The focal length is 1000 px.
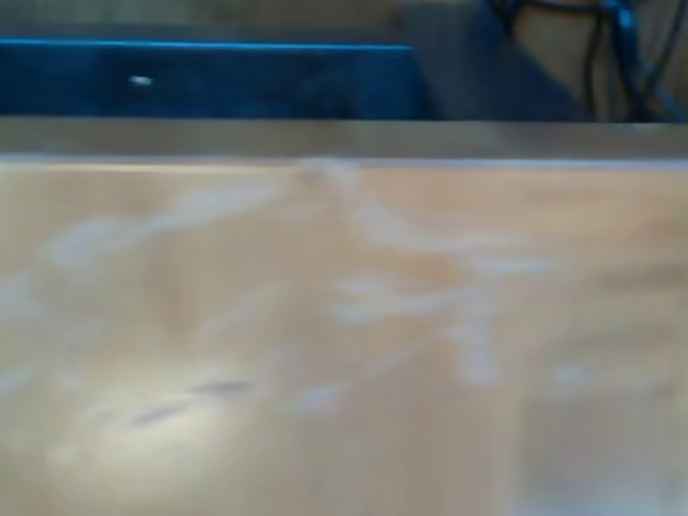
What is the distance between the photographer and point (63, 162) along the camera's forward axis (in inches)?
9.84

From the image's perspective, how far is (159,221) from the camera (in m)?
0.26

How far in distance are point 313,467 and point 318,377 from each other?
28 mm

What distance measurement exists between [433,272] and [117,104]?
47.9 cm

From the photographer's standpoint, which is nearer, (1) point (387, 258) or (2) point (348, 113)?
(1) point (387, 258)

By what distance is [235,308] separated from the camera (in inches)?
10.39

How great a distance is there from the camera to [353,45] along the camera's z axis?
686mm

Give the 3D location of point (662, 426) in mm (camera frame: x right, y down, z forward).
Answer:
(89, 47, 279)

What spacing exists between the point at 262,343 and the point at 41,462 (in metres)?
0.07

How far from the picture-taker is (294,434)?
0.28 metres

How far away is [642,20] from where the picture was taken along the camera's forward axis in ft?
2.86

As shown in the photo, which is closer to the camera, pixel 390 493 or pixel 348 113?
pixel 390 493

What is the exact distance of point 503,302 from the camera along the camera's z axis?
0.867 ft

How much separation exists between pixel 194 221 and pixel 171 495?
0.269 feet

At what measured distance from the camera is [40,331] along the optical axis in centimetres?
26.7

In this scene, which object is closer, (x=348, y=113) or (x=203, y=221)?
(x=203, y=221)

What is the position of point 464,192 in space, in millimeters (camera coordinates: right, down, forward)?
(31, -17, 253)

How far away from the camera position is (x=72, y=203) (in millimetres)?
254

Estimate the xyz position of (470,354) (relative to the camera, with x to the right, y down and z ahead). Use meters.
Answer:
(0.034, 0.026, 0.270)

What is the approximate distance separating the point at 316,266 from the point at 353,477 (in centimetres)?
6.5

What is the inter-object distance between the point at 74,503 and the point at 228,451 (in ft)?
0.15
